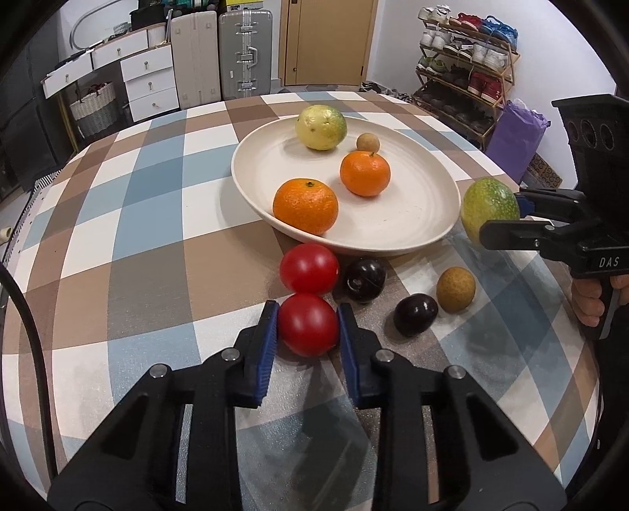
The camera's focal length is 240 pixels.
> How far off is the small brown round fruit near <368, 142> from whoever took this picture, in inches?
9.9
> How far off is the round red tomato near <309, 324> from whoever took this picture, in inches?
4.3
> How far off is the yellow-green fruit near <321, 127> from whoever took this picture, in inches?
9.1
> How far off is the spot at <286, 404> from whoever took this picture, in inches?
4.5
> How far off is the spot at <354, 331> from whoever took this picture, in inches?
3.6
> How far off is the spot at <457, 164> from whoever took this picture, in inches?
12.2
